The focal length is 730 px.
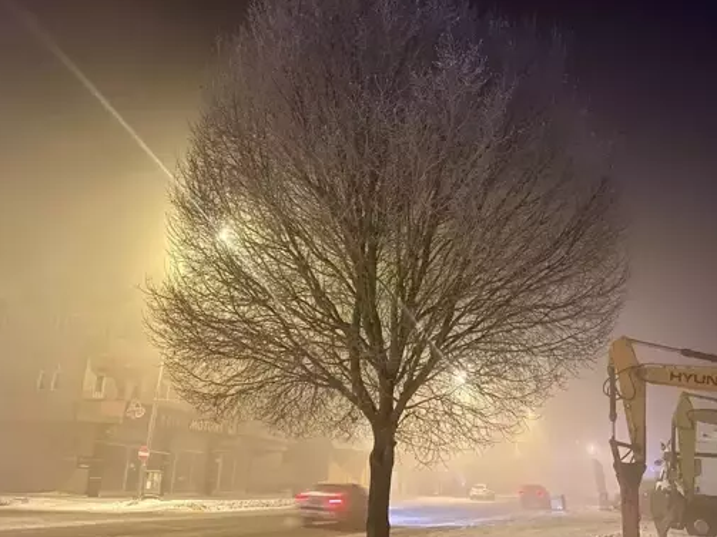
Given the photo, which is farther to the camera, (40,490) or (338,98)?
(40,490)

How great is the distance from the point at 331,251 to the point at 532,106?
3269 millimetres

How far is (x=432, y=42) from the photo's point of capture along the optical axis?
9.35 meters

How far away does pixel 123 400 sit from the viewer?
126ft

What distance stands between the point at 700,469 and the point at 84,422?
29.4 metres

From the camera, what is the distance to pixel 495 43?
9.79 metres

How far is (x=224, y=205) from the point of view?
29.8ft

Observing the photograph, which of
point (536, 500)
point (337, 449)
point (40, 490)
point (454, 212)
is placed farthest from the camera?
point (337, 449)

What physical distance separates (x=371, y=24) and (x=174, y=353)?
16.1ft

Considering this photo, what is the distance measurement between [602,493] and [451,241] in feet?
145

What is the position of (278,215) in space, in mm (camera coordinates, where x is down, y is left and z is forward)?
(-629, 945, 8752)

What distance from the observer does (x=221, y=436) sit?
148 ft

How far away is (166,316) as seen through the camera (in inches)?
367

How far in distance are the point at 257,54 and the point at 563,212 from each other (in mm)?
4442

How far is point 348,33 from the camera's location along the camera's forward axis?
9167 millimetres

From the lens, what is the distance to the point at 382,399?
9258mm

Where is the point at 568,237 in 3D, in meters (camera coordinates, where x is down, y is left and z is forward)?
(-0.39, -2.63, 9.09)

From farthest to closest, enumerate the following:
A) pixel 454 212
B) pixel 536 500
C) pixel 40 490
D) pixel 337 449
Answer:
pixel 337 449
pixel 536 500
pixel 40 490
pixel 454 212

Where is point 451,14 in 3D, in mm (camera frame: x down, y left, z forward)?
(-3316, -1211, 9466)

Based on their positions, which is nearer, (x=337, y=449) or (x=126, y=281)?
(x=126, y=281)

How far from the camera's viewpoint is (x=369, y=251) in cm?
891

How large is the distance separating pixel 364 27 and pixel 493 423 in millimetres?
5496

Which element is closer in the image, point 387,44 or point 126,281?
point 387,44
